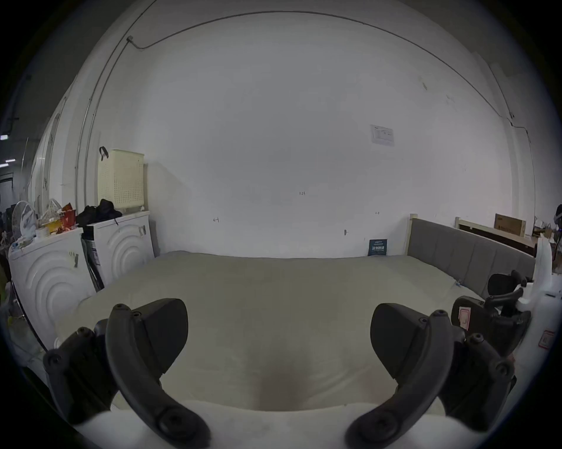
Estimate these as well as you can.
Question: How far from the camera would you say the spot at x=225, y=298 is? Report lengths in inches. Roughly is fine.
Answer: 26

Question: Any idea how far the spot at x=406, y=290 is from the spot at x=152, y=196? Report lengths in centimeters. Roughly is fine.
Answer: 193

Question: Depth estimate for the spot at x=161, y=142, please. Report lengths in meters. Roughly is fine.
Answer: 1.10

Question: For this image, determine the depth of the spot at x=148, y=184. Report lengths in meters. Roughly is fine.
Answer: 1.16

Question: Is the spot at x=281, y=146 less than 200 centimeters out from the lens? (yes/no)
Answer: yes

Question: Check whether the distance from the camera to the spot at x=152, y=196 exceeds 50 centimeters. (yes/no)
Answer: yes

